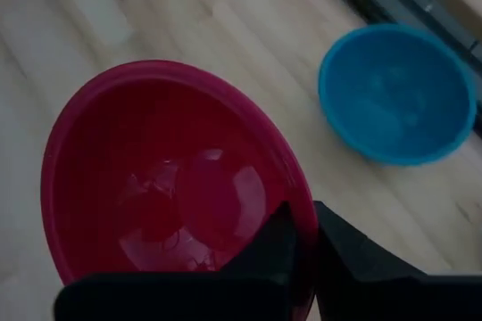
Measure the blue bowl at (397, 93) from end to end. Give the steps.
True size ~ 15.5 cm
Endpoints: (319, 94), (475, 94)
Size in the image = 475 - 319 = 156 px
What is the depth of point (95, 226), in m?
0.13
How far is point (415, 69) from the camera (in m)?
0.32
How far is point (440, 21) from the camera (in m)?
0.39
